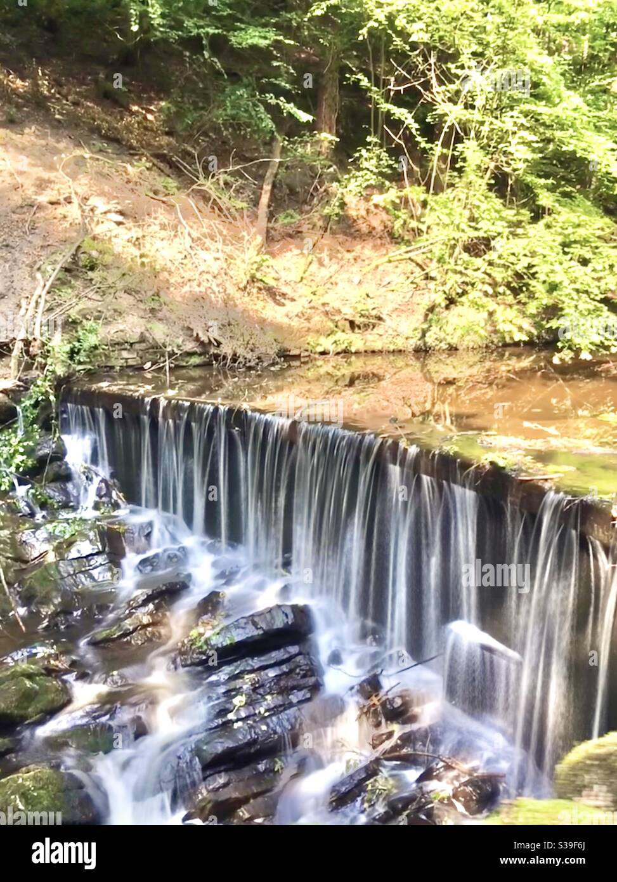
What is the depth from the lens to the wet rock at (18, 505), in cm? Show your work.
Edge pixels: (1, 499), (36, 513)
Physical span across the line of sight ≈ 44.2 cm
Span in pixels = √((36 − 1)² + (513 − 499)²) = 38 px
Focal length ≈ 680 px
Depth = focal length × physical span / span in pixels = 680 × 44.2 / 38 = 790.9 cm
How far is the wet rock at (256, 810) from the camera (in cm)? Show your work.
Edge pixels: (232, 814), (277, 806)
Physical span across the line of sight ≈ 32.8 cm
Span in pixels = √((277 − 232)² + (814 − 806)²) = 46 px
Depth = focal length × physical span / span in pixels = 680 × 32.8 / 46 = 484.9 cm
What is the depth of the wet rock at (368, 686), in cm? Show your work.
Edge pixels: (357, 694), (381, 681)
Physical span across the line of sight ≈ 23.0 cm
Span in pixels = √((381 − 357)² + (694 − 681)²) = 27 px
Depth = focal length × physical span / span in pixels = 680 × 23.0 / 27 = 579.3 cm
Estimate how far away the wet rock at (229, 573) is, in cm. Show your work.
Edge pixels: (215, 580), (242, 569)
Physical span across the line of sight ≈ 32.4 cm
Span in pixels = √((242 − 215)² + (580 − 569)²) = 29 px
Depth = focal length × physical span / span in pixels = 680 × 32.4 / 29 = 759.7 cm
